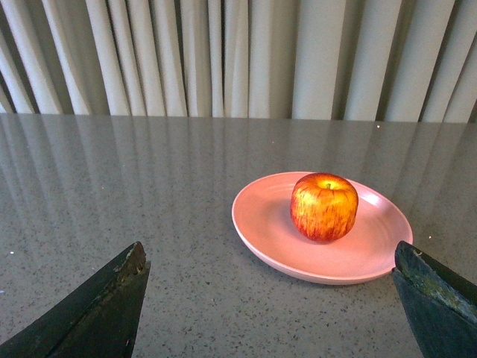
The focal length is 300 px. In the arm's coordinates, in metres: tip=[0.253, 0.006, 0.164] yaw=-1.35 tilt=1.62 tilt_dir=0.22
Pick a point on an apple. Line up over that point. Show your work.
Apple: pixel (324, 206)
Spot straight below the gripper: below the picture
Error right in the picture ≈ 0.078 m
Error up in the picture ≈ 0.167 m
Picture right, in the arm's axes = (cos(yaw), sin(yaw)) = (cos(-1.35), sin(-1.35)) = (0.219, -0.976)
Picture up, in the arm's axes = (-sin(yaw), cos(yaw)) = (0.976, 0.219)
Move = error right × picture right + error up × picture up = 0.078 × (0.219, -0.976) + 0.167 × (0.976, 0.219) = (0.180, -0.040) m
Target = tip + move = (0.253, 0.006) + (0.180, -0.040) = (0.433, -0.034) m
Distance to move = √(0.180² + (-0.040)²) = 0.184 m
Already lined up (within 0.02 m)? 0.184 ≥ 0.02, so no
